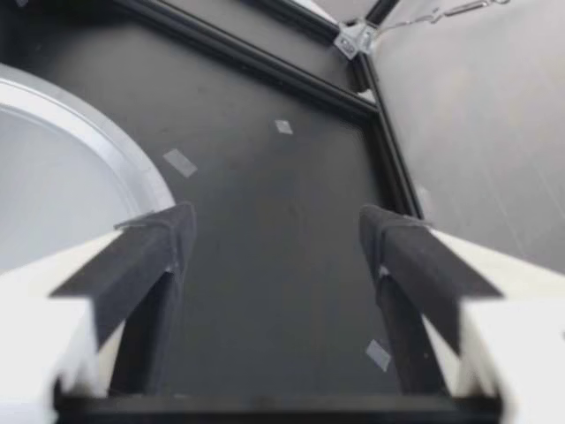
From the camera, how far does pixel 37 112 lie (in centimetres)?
41.5

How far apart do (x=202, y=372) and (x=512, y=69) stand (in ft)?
1.563

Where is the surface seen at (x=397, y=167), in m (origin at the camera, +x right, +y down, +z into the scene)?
(0.145, -0.065, 0.691)

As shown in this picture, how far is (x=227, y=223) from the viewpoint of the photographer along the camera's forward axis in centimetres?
47.1

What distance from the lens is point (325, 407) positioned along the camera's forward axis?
59 mm

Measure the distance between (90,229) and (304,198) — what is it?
235 millimetres

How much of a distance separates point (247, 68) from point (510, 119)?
29.8 centimetres

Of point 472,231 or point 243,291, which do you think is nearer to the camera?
point 243,291

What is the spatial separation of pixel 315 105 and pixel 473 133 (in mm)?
191

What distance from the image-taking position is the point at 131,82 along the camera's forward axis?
0.516m

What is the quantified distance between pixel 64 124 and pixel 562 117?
1.511 ft

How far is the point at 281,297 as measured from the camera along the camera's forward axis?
17.88 inches

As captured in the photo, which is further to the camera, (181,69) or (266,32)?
(266,32)

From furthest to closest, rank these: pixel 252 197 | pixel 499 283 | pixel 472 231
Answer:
pixel 472 231 → pixel 252 197 → pixel 499 283

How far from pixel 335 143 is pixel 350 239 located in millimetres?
156

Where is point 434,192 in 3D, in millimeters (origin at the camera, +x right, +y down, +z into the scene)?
(186, -34, 675)

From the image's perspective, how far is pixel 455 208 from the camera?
642mm

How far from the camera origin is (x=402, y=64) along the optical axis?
30.74 inches

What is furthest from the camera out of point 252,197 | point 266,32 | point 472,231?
point 266,32

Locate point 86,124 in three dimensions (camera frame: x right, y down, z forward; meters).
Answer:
(-0.152, -0.075, 0.442)

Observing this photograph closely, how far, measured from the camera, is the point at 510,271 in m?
0.078

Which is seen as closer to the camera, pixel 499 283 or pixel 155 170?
pixel 499 283

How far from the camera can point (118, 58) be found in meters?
0.526
